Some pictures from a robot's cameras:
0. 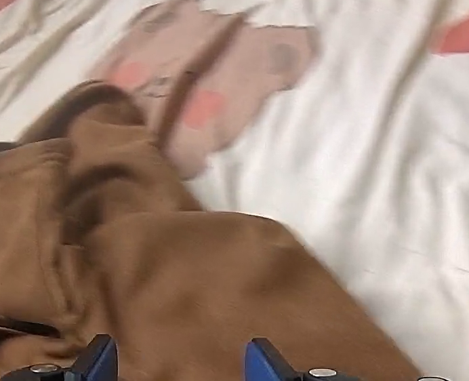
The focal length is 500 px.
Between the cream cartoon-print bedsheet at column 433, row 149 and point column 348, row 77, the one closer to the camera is the cream cartoon-print bedsheet at column 433, row 149.
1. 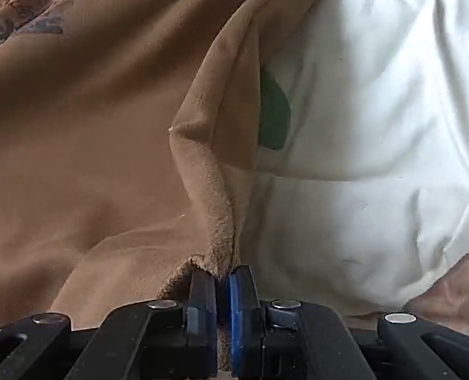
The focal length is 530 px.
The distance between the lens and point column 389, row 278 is 27.1 cm.
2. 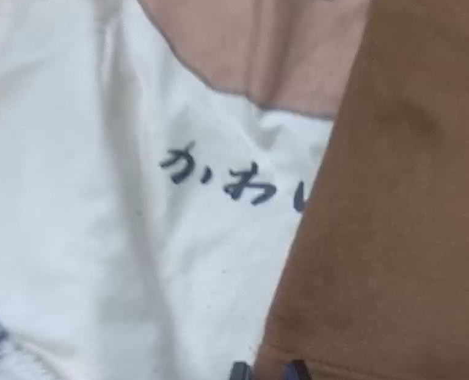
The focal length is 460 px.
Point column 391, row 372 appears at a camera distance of 17.7 cm.
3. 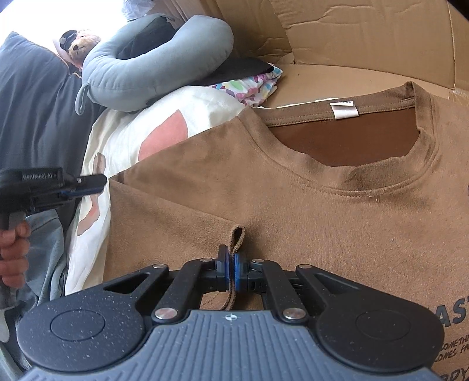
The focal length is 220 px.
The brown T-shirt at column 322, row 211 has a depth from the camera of 14.9 cm.
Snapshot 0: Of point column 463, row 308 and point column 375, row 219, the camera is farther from point column 375, row 219.
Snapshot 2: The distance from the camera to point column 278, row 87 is 20.4 cm.
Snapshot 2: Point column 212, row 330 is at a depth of 18.1 cm.
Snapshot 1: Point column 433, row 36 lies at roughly 28.7 cm from the camera.
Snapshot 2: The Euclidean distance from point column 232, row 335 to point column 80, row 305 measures 6.4 cm.
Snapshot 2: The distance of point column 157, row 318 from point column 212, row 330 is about 2.4 cm.
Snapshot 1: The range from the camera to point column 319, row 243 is 29.4 cm.
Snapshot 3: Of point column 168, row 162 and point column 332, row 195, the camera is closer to point column 332, row 195.
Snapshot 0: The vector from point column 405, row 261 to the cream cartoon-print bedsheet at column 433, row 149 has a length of 7.9 cm.
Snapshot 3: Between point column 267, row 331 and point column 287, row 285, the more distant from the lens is point column 287, row 285.
